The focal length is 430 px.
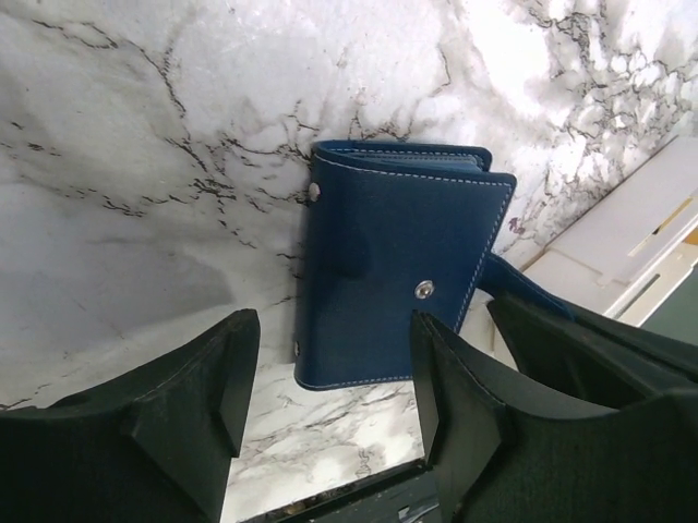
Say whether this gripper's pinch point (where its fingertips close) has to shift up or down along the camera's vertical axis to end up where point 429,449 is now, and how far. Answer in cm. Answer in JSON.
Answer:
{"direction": "down", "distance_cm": 3.0}

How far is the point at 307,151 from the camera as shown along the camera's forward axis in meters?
0.148

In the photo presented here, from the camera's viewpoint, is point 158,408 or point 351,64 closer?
point 158,408

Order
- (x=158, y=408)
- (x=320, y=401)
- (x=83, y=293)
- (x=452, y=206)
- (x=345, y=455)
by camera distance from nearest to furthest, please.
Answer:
(x=158, y=408)
(x=83, y=293)
(x=452, y=206)
(x=320, y=401)
(x=345, y=455)

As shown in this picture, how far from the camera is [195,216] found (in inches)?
5.28

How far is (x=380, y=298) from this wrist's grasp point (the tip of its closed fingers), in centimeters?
2.9

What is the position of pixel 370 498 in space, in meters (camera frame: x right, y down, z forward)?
(0.014, 0.189, 0.345)

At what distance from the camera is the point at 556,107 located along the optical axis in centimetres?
23.0

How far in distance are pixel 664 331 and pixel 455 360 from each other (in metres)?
0.570

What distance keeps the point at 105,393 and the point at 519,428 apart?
0.228ft

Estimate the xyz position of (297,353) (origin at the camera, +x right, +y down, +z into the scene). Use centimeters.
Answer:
(-2.4, 3.8, 18.7)

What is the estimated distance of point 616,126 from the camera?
0.287 meters

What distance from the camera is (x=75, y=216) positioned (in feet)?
0.370

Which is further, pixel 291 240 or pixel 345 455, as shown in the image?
pixel 345 455

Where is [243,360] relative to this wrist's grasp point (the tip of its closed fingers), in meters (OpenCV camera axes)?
(-0.025, 0.009, -0.024)

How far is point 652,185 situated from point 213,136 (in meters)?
0.343

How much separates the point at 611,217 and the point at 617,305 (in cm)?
8.6

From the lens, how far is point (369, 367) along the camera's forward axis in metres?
0.192

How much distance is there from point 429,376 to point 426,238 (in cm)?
6.3

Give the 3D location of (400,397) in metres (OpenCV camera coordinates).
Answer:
(0.032, 0.087, 0.284)

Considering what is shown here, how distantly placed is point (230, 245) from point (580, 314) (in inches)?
5.41

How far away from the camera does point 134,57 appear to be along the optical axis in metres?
0.104

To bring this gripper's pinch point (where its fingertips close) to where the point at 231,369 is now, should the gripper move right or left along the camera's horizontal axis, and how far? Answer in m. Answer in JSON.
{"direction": "left", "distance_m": 0.025}

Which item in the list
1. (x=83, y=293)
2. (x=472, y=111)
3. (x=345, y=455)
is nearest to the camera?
(x=83, y=293)

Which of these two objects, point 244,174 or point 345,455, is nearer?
point 244,174

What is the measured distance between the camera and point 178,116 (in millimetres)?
117

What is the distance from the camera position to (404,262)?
16.5cm
